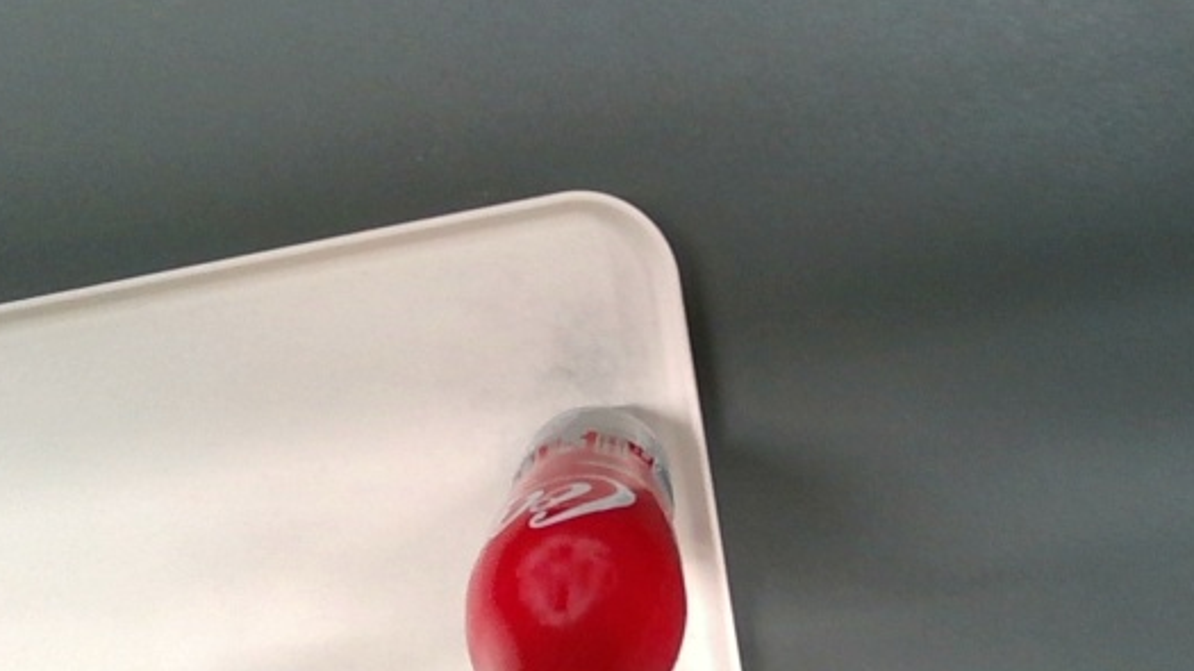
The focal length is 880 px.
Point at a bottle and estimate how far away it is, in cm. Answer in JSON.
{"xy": [578, 578], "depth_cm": 17.8}
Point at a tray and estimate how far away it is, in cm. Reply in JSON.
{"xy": [205, 569], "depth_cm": 33.3}
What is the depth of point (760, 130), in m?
0.299
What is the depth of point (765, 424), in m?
0.311
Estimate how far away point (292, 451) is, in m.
0.324
